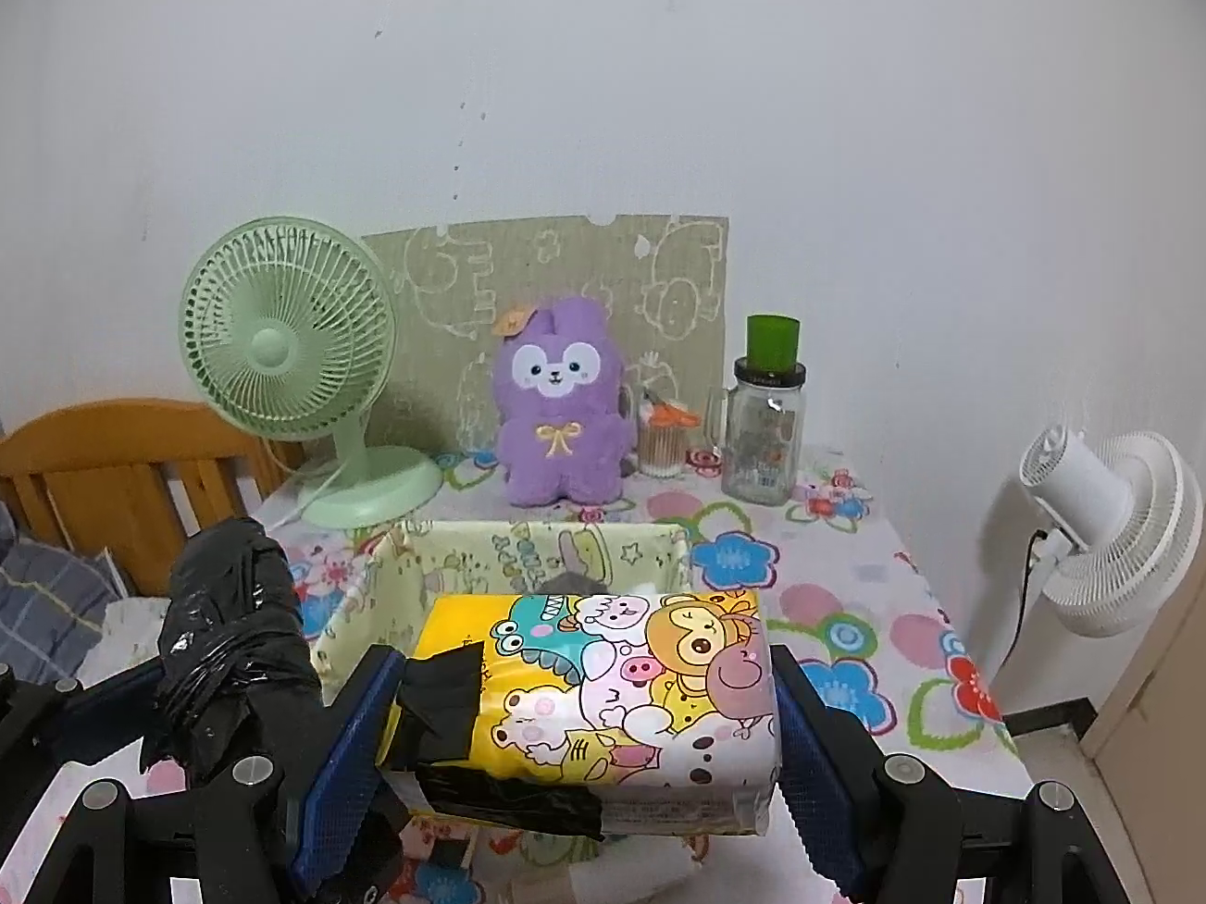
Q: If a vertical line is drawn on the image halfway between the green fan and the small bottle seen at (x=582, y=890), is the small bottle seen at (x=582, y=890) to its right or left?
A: right
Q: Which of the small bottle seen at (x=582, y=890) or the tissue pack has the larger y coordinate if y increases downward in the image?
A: the small bottle
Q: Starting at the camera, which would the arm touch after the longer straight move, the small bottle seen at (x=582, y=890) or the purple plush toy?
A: the purple plush toy
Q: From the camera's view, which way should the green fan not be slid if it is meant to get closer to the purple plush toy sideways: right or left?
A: left
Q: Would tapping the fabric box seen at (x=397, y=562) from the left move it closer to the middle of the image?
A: yes
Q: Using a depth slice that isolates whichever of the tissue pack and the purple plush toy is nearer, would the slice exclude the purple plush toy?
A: yes
